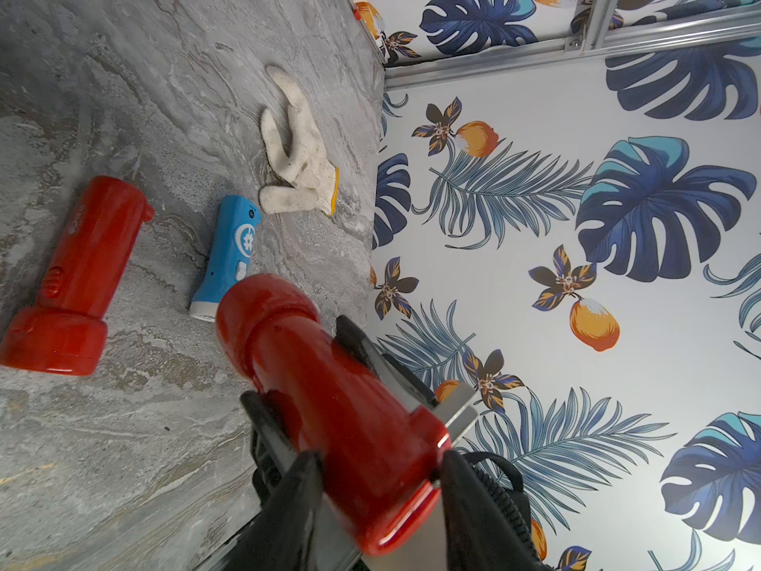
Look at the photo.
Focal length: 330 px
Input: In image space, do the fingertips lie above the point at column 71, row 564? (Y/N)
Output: Y
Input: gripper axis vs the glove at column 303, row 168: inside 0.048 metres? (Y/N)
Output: N
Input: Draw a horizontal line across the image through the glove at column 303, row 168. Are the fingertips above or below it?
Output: below
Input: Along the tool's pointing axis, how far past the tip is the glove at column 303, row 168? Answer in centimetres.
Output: 37.2 centimetres
